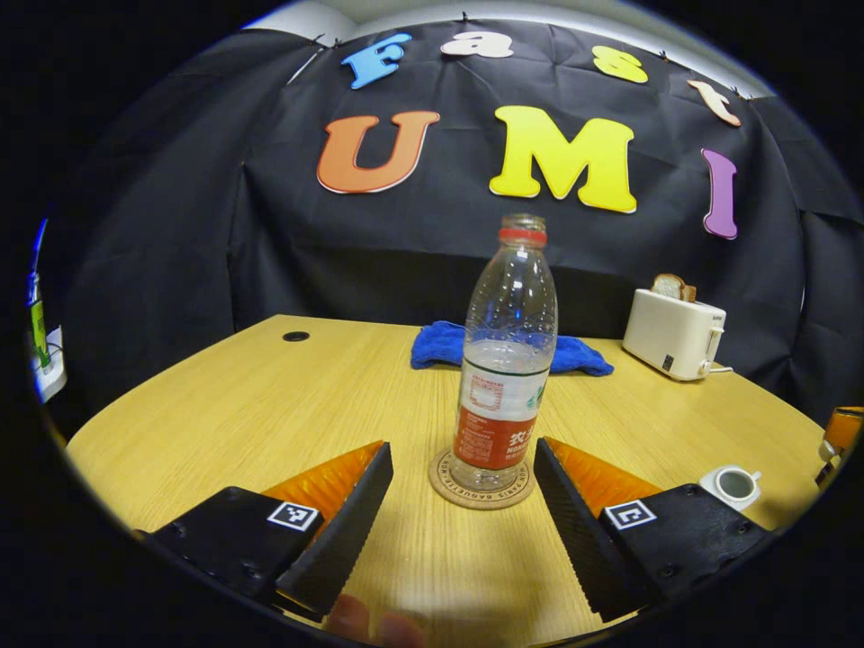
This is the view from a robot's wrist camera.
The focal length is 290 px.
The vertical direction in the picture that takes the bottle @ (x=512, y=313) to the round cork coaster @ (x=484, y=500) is down.
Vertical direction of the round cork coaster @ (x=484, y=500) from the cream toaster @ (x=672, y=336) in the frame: down
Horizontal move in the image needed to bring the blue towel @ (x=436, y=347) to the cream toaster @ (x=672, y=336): right.
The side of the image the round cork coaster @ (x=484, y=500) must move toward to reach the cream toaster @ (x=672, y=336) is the right.
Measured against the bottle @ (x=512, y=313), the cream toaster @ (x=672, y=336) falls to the right in the image.
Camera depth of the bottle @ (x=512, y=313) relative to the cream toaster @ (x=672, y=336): closer.
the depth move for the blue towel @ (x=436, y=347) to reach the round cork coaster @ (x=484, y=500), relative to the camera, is closer
